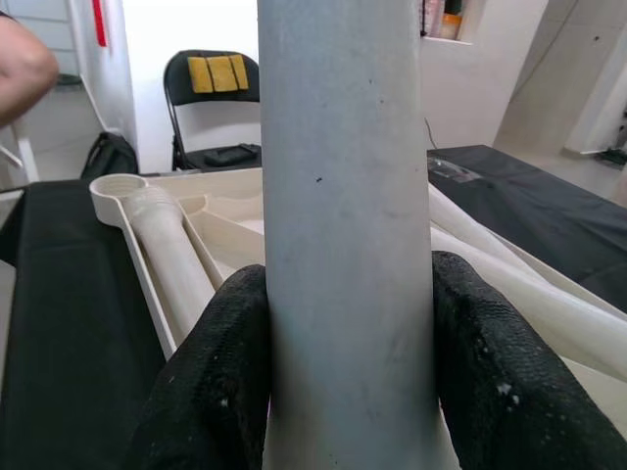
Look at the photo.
How far is pixel <316, 247> from the leg at <342, 235>?
0.005 meters
what's the real distance pixel <434, 425> to pixel <449, 262>
A. 0.012 meters
B. 0.054 meters
C. 0.032 meters
D. 0.019 meters
C
For this photo, is pixel <72, 356> or pixel <316, 247> closer to the camera?
A. pixel <72, 356>
B. pixel <316, 247>
B
What's the distance to pixel <397, 195> from the camera position?
A. 0.074 meters
B. 0.022 meters
C. 0.041 meters
D. 0.012 meters
A
Is the leg at <342, 235> farther from the camera than pixel <120, 256>, or is it the other way around?
A. pixel <120, 256>
B. the leg at <342, 235>
A
